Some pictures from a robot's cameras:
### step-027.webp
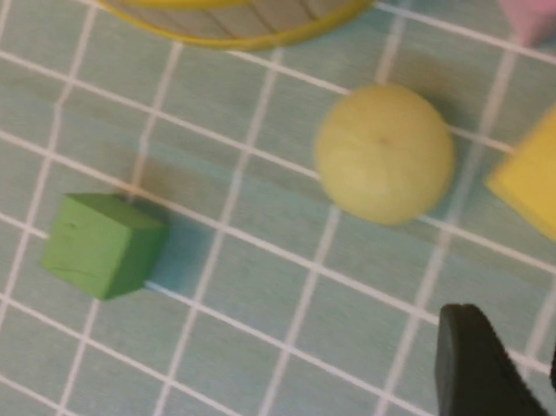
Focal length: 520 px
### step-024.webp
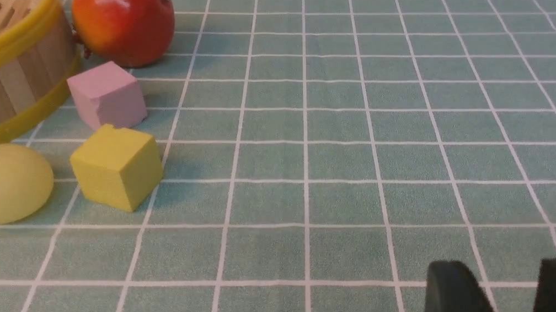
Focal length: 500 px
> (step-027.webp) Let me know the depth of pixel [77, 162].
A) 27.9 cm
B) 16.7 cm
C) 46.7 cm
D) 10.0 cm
A
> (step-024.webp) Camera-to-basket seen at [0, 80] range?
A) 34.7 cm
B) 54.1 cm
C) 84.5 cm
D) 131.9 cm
A
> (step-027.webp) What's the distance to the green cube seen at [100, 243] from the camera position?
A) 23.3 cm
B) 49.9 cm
A
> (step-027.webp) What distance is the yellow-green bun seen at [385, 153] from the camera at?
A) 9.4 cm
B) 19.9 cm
B
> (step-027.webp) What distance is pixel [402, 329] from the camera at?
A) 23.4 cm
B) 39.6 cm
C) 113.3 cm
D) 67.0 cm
A
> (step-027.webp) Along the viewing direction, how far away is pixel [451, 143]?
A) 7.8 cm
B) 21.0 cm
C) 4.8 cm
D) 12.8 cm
B
